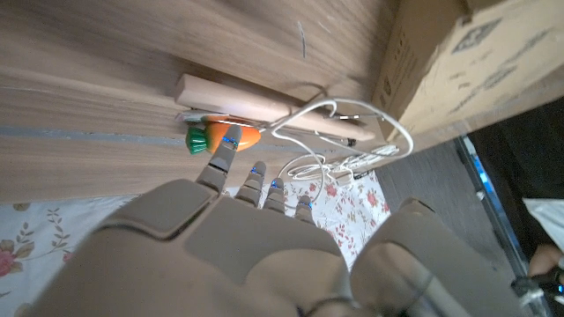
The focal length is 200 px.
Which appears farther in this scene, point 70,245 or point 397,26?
point 70,245

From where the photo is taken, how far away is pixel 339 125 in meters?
0.316

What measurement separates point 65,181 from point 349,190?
0.965 m

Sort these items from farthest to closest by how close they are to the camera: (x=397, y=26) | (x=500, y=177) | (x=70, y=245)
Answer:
1. (x=500, y=177)
2. (x=70, y=245)
3. (x=397, y=26)

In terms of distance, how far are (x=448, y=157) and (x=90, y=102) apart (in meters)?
2.176

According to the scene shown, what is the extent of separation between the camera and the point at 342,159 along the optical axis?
625 millimetres

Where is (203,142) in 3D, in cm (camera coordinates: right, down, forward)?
(-9.8, -2.5, 23.3)

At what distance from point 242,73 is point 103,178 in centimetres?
30.7

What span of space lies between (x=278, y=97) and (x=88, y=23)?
0.529 ft

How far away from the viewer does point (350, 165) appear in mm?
664

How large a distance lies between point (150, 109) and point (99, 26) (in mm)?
86

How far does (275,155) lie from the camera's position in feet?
1.412

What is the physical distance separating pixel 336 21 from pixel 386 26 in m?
0.054

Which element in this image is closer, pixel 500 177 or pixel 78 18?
pixel 78 18

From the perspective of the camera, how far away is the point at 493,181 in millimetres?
1484

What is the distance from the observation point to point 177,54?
153mm

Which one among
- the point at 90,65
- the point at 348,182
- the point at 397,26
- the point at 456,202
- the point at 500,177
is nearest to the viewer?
the point at 90,65

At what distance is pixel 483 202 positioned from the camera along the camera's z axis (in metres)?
1.522

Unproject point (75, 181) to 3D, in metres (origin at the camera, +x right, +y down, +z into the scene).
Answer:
(-0.331, 0.024, 0.308)

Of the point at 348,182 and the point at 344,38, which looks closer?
the point at 344,38

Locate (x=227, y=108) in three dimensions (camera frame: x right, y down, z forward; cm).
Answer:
(-6.0, -5.4, 20.3)

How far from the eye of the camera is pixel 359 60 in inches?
8.34

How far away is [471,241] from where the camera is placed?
1576mm
